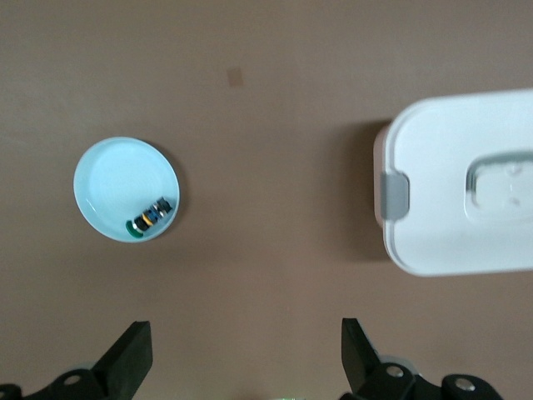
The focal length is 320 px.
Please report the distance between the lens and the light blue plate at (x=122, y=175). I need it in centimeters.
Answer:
57.2 centimeters
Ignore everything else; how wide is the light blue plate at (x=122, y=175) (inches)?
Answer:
7.3 inches
